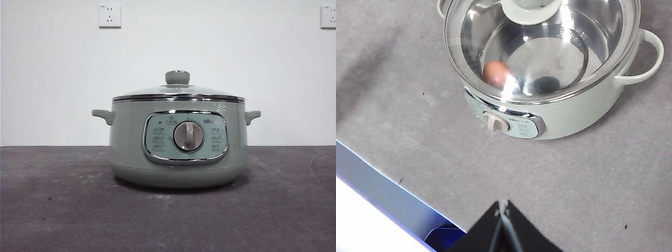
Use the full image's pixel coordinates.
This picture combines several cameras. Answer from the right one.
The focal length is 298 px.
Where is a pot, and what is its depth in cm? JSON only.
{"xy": [571, 112], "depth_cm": 36.4}
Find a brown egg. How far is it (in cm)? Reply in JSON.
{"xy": [496, 72], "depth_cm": 46.4}
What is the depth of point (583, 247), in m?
0.41
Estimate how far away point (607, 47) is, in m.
0.40
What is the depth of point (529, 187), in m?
0.45
